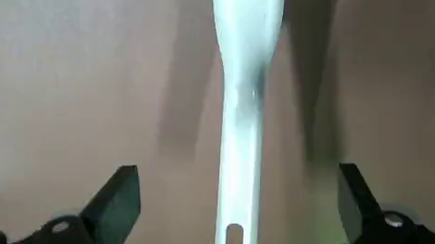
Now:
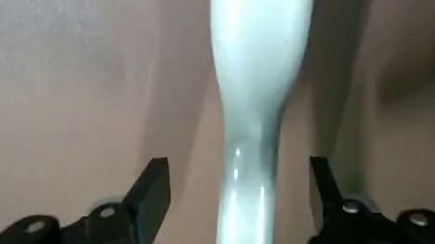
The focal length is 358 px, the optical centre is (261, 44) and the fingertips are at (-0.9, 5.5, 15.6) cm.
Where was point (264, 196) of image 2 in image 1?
[254, 131]
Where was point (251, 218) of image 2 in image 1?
[243, 149]
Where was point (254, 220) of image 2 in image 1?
[246, 151]
